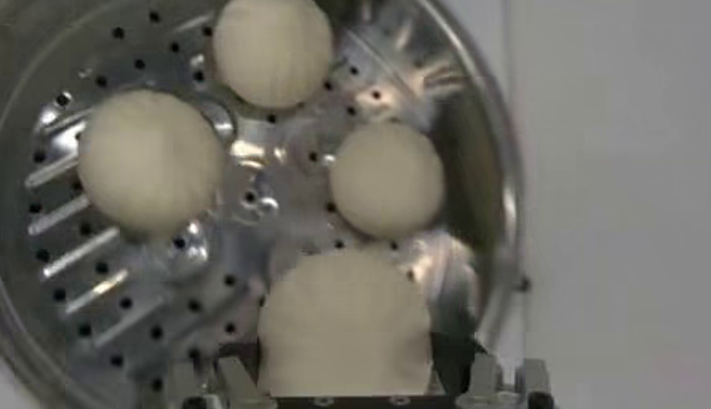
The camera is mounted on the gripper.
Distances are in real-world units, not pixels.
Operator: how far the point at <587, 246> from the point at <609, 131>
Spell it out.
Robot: eleven centimetres
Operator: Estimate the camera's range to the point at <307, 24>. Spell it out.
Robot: thirty-two centimetres
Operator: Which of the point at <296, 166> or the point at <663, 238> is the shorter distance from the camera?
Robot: the point at <296, 166>
